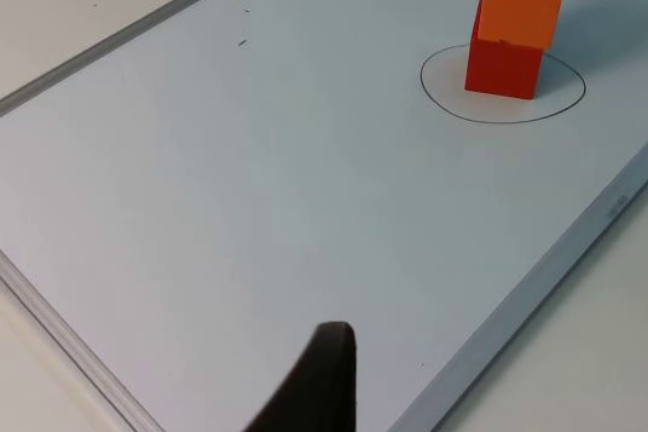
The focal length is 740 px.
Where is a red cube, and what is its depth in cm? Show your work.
Pixel: (502, 68)
Endpoints: (471, 43), (542, 57)
Span in the image = √((542 − 471)² + (57 − 43)²) = 72 px
Real span ≈ 4.9 cm
Depth = focal length × real span ÷ span in the image = 740 × 4.9 ÷ 72 = 50.4 cm
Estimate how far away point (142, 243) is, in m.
0.463
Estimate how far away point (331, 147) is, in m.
0.511
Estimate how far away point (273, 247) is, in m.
0.458
